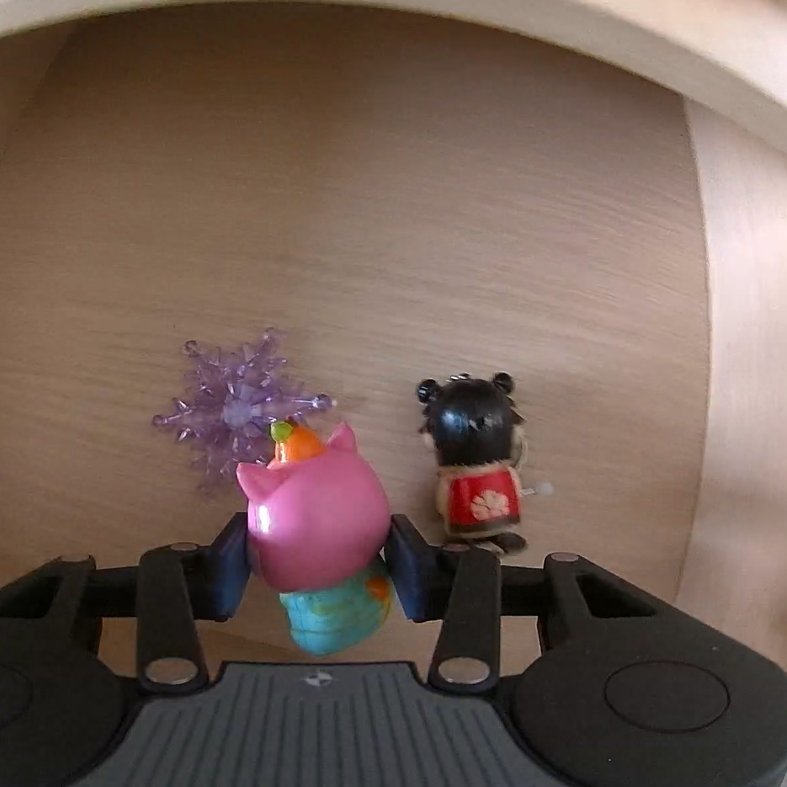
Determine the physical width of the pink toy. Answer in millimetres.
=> 34 mm
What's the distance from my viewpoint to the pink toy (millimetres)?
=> 109 mm
